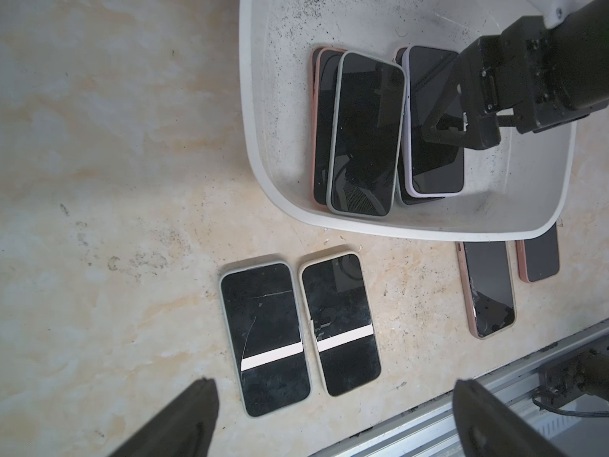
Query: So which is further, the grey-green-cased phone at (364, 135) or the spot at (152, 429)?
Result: grey-green-cased phone at (364, 135)
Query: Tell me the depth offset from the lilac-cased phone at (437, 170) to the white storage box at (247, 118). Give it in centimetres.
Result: -7.7
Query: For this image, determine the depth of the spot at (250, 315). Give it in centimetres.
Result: 26.2
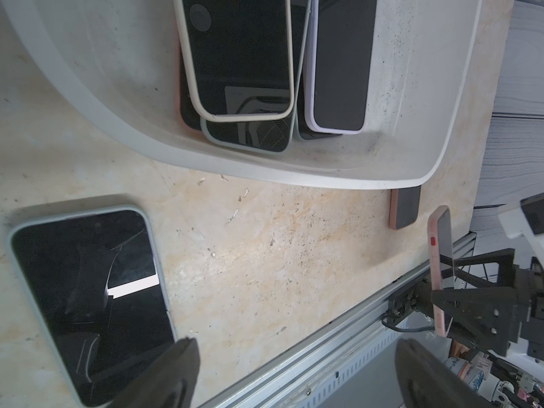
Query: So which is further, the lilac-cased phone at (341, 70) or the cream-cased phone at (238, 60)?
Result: lilac-cased phone
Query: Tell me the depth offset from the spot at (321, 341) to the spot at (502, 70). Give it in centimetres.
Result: 15.7
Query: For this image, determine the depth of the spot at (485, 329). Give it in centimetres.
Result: 22.4
